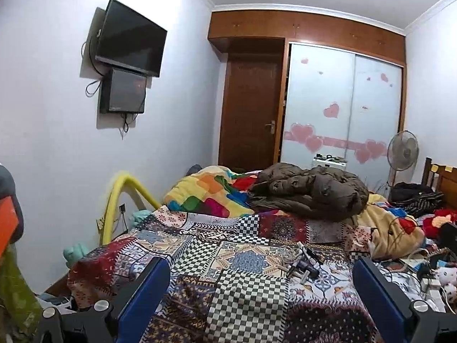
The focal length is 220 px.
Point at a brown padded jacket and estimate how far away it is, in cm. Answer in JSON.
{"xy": [321, 193], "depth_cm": 86.4}
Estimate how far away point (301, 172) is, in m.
1.165
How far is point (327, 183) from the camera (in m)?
0.875
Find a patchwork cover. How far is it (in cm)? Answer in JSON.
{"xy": [229, 312], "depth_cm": 50.4}
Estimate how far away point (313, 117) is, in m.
2.389
